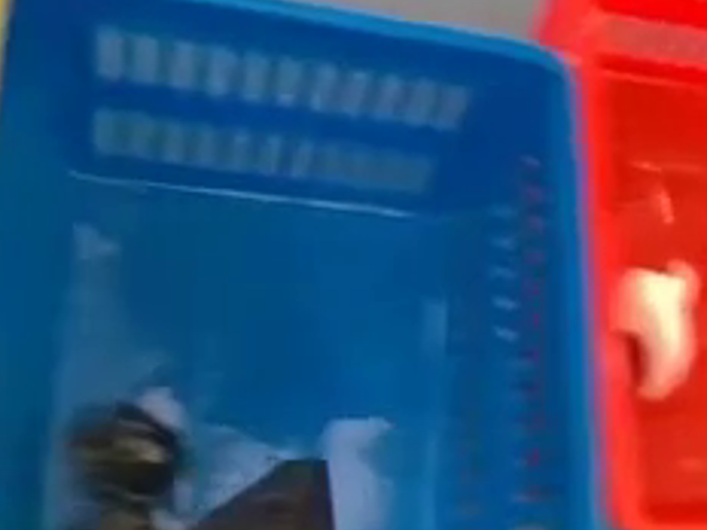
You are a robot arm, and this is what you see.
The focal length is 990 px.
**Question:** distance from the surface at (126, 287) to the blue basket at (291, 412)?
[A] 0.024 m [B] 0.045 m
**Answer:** [B] 0.045 m

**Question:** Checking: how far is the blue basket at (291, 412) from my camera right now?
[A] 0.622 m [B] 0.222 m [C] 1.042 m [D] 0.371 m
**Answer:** [B] 0.222 m

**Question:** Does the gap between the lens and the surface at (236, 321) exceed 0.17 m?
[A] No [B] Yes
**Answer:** [B] Yes

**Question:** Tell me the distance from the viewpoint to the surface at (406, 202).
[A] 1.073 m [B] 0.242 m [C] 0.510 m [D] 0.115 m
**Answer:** [B] 0.242 m

